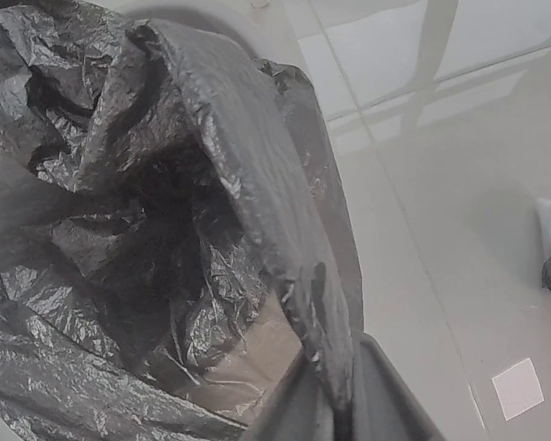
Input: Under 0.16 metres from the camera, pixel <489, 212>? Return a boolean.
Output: false
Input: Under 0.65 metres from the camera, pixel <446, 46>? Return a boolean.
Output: true
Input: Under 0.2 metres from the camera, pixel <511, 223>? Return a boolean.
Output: false
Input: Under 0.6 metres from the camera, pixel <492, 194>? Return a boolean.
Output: true
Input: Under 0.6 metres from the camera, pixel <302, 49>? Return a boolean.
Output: true
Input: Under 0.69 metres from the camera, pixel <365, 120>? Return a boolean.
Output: true
